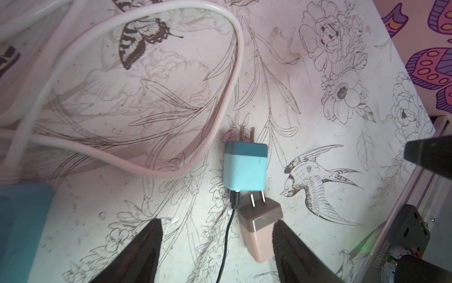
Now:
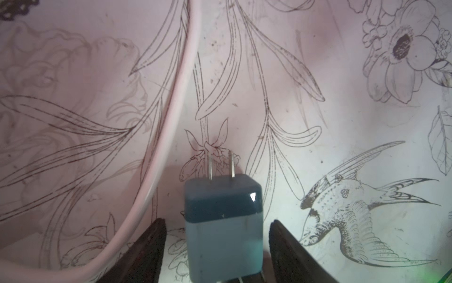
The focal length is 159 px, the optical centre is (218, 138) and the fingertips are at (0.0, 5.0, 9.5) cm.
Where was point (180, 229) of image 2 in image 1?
[218, 169]
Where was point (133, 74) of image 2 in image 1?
[205, 80]
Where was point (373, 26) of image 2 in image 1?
[327, 79]
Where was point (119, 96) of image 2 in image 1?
[197, 90]
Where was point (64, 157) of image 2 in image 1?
[165, 116]
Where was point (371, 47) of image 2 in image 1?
[326, 89]
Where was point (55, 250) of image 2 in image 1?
[152, 166]
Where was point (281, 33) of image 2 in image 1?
[280, 74]
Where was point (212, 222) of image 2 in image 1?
[244, 157]
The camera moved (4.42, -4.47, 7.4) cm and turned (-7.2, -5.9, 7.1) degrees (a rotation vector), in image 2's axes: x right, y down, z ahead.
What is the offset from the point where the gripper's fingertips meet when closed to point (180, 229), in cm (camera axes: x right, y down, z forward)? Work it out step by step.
Match in image 1: (218, 169)
Lens distortion: small
Corrected for the turn = (218, 169) rotated by (7.2, 5.9, -7.1) degrees = (237, 148)
Disparity in y = 148 - 229 = -81 px
Pixels from centre = 148 - 138 = 10 px
Depth = (focal length * move down - pixels from centre * move ahead) / disparity = (159 * (-4.47) - 10 * 7.4) / (-81) = (-710.73 - 74) / (-81) = -784.73 / (-81) = 9.7 cm
Right of the camera ≈ -2.3 cm
Down from the camera ≈ 5.2 cm
From the fingertips = (right, down, depth) - fingertips = (-2.3, 5.2, 9.7) - (0.0, 5.0, 9.5) = (-2.3, 0.2, 0.2) cm
Between the fingers? maybe
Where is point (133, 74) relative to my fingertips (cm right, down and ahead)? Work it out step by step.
Match in image 1: (205, 80)
Lens distortion: small
Corrected for the turn = (205, 80) rotated by (7.2, 5.9, -7.1) degrees = (212, 58)
Disparity in x = 212 - 133 = 79 px
Pixels from centre = 212 - 218 = -6 px
Depth = (focal length * move right - pixels from centre * move ahead) / disparity = (159 * 4.42 - (-6) * 7.4) / 79 = (702.78 - (-44.4)) / 79 = 747.18 / 79 = 9.5 cm
Right of the camera ≈ -5.1 cm
Down from the camera ≈ -3.6 cm
From the fingertips = (right, down, depth) - fingertips = (-5.1, -3.6, 9.5) - (0.0, 5.0, 9.5) = (-5.1, -8.6, 0.0) cm
Between the fingers? no
